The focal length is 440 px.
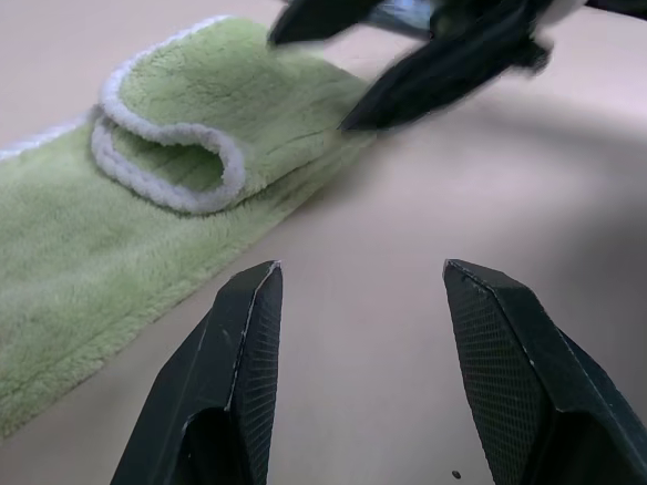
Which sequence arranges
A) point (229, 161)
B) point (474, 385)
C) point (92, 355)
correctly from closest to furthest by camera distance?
point (474, 385)
point (92, 355)
point (229, 161)

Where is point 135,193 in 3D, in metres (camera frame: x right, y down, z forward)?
(-0.082, -0.022, 0.192)

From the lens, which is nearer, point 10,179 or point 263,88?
point 10,179

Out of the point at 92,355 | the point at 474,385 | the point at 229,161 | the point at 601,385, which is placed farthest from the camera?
the point at 229,161

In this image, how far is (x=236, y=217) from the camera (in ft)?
0.633

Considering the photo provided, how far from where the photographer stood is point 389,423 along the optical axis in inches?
5.28

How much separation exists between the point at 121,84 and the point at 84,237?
9.3cm

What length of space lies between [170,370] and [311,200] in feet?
0.490

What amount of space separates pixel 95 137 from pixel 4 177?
0.043 meters

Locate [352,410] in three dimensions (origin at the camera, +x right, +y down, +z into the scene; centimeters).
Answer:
(0.9, 5.3, 13.8)

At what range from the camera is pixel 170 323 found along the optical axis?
0.514ft

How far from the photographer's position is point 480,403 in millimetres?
83

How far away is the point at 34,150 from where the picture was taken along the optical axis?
200 mm

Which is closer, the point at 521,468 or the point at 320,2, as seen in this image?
the point at 521,468

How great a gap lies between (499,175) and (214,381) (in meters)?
0.224

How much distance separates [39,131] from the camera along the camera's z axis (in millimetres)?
227

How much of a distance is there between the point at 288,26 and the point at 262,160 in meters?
0.060

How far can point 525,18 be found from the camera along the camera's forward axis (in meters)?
0.150

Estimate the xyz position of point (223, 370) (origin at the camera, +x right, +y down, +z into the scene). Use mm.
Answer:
(-15, 19, 64)

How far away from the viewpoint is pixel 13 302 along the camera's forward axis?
14.5cm

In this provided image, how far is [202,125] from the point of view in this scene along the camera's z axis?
0.651 feet

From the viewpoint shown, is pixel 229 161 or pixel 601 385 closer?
pixel 601 385

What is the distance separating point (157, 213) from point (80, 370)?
0.234 ft
